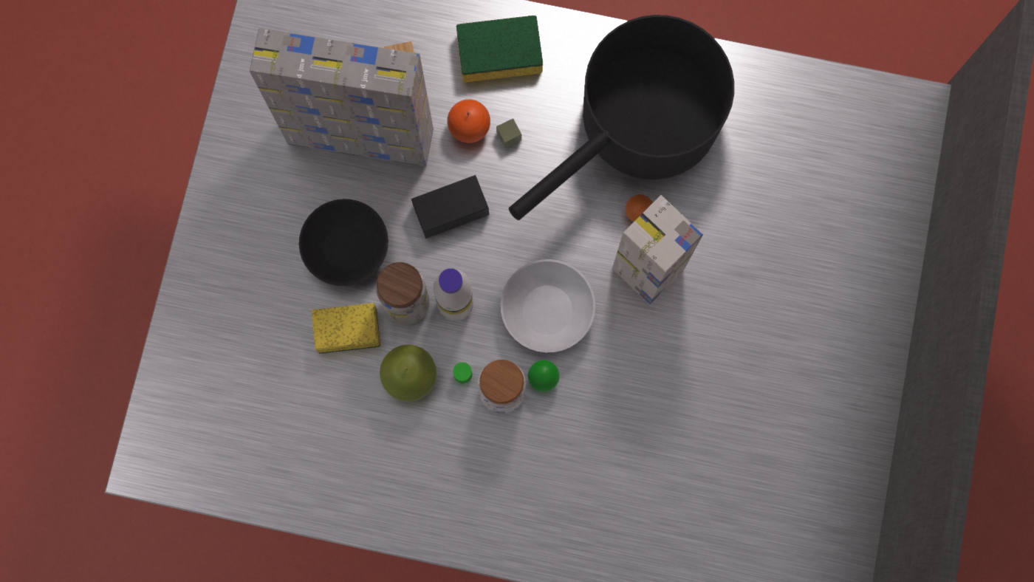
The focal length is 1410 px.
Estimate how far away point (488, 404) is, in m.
1.849
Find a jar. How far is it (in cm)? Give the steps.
Location: (501, 386)
Opposite edges: (501, 360), (501, 413)
Apparent size = 413 - 360 = 53 px
Real size: about 7.0 cm
Distance from the camera = focal length * real size / apparent size = 1410 * 7.0 / 53 = 186.2 cm
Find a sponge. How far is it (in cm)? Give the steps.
Location: (346, 328)
Opposite edges: (313, 332), (377, 324)
Apparent size = sqrt((377 - 313)^2 + (332 - 324)^2) = 64 px
Real size: about 8.7 cm
Distance from the camera = focal length * real size / apparent size = 1410 * 8.7 / 64 = 191.7 cm
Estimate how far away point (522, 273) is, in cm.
191.8
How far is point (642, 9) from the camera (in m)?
2.734
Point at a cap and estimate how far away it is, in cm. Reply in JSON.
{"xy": [462, 372], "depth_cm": 189.1}
